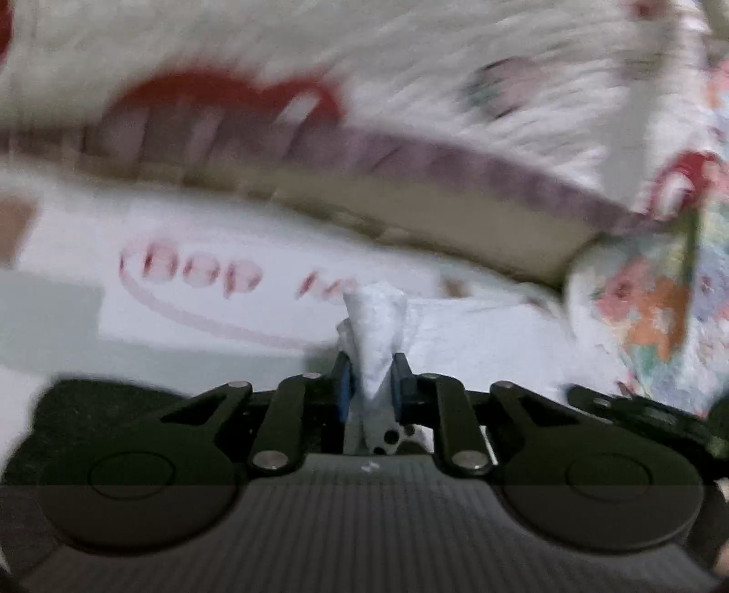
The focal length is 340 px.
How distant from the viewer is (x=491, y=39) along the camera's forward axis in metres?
0.226

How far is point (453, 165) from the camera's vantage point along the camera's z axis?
315 mm

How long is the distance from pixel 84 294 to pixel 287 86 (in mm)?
205

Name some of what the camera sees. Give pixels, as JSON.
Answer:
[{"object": "white crinkled garment", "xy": [375, 329]}, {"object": "floral fabric", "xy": [656, 310]}]

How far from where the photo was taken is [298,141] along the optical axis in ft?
0.858

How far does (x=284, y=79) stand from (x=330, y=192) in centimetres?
11.9

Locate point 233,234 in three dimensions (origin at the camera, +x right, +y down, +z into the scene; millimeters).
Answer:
(-109, -40, 262)

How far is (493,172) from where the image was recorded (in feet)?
1.089

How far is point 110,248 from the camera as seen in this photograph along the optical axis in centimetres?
18.4

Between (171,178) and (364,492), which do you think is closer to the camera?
(364,492)

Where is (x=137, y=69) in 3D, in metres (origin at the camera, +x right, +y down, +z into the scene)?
(-0.166, -0.156, 0.168)

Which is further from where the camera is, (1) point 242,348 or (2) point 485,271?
(2) point 485,271

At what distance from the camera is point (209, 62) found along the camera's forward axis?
18.8 cm

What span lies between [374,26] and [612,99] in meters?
0.315

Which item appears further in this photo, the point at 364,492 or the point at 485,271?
the point at 485,271

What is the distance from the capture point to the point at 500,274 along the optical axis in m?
0.504

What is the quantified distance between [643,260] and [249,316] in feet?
2.355

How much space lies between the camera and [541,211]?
0.390m
